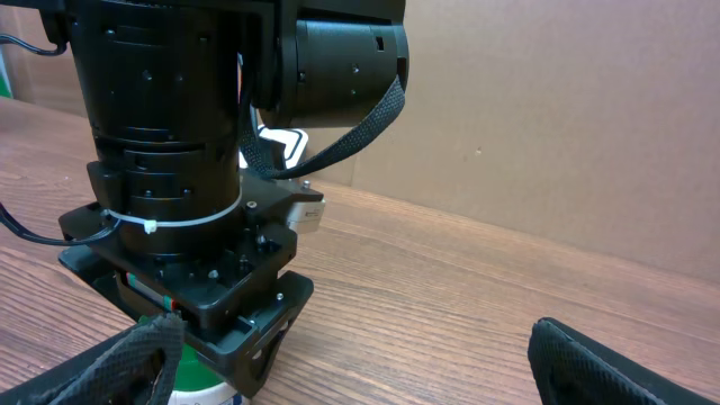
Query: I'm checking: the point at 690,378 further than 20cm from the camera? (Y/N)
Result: Y
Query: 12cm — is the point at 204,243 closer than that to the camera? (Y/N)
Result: N
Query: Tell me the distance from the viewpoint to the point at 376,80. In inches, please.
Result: 6.1in
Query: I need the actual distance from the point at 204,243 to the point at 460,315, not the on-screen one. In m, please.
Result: 0.310m
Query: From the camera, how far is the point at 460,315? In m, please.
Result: 0.393m
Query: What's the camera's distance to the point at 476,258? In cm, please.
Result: 50.9cm
